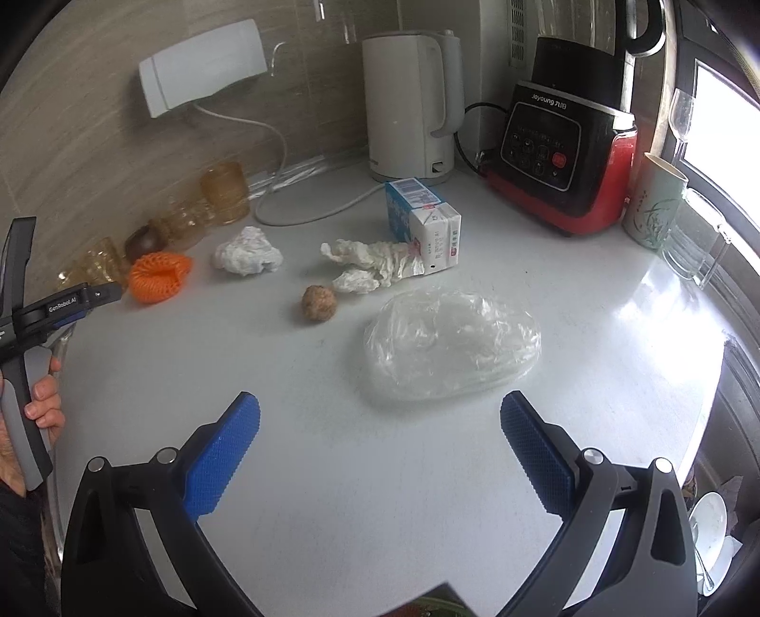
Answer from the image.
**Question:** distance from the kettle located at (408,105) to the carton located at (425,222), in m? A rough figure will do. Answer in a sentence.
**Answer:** A string stretched from the kettle located at (408,105) to the carton located at (425,222) would measure 0.23 metres.

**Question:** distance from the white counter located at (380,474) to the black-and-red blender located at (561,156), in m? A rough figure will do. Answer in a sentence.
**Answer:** A string stretched from the white counter located at (380,474) to the black-and-red blender located at (561,156) would measure 0.39 metres.

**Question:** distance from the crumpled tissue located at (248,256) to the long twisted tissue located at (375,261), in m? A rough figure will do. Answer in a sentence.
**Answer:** A string stretched from the crumpled tissue located at (248,256) to the long twisted tissue located at (375,261) would measure 0.15 metres.

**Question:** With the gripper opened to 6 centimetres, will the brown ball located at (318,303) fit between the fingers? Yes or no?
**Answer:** yes

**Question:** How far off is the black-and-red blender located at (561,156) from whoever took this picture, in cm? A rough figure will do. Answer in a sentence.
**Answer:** The black-and-red blender located at (561,156) lies at roughly 28 centimetres from the camera.

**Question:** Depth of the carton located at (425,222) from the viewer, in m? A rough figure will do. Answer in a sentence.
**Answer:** From the viewpoint of this photo, the carton located at (425,222) is 0.26 metres away.

